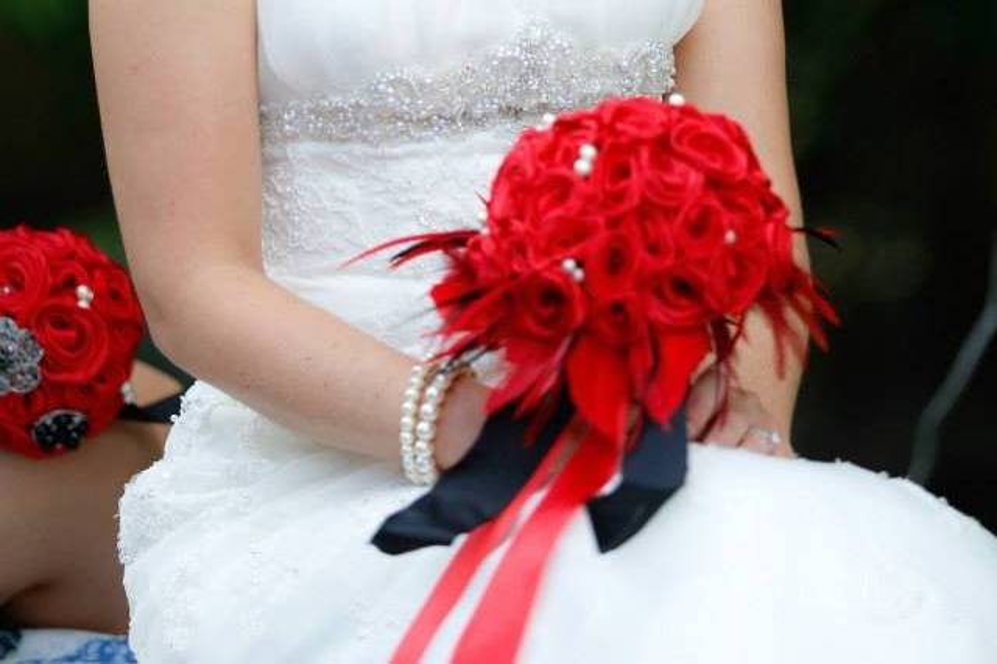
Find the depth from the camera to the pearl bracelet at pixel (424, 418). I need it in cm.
Around 130.8 centimeters.

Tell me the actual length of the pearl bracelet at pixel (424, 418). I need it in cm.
Estimated 6.1 centimeters.

